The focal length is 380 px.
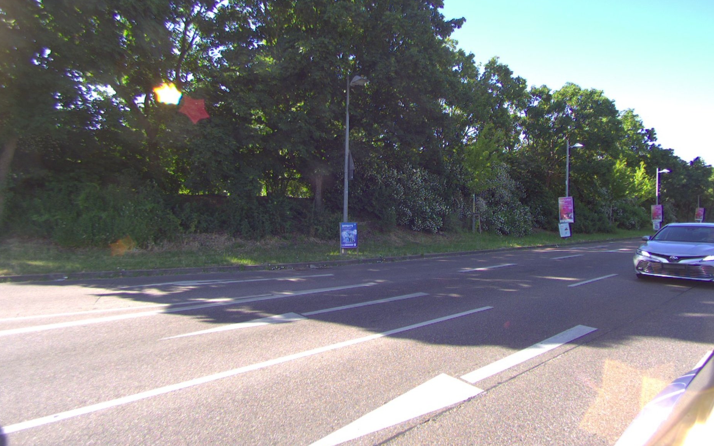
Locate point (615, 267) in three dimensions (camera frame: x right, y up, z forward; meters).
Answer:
(8.00, -1.31, 11.91)

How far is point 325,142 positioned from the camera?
15.5m

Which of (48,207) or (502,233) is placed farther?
(502,233)

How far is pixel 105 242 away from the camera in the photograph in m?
11.6

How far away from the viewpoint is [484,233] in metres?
23.0

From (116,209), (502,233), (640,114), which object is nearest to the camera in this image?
(116,209)

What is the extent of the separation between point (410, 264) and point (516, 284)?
416cm

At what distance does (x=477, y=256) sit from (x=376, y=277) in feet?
22.5

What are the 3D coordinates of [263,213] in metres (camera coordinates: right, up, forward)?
(-3.68, 0.36, 14.91)

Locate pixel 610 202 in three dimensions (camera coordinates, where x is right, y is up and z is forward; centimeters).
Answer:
(2699, 214, 4090)

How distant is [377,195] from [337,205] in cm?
218

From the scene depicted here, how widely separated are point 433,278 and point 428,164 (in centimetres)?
1837

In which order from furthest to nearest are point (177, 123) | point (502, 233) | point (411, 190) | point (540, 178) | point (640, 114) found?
point (640, 114)
point (540, 178)
point (502, 233)
point (411, 190)
point (177, 123)

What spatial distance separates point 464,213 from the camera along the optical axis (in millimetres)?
25046

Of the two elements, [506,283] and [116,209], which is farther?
[116,209]

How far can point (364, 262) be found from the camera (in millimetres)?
12969

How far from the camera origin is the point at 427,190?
71.2ft

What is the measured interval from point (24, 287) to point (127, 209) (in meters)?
4.81

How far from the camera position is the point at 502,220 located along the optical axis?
24508mm

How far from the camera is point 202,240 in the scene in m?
13.3

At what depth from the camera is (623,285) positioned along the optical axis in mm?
8604

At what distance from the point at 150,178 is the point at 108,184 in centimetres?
168

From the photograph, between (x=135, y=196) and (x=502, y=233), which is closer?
(x=135, y=196)
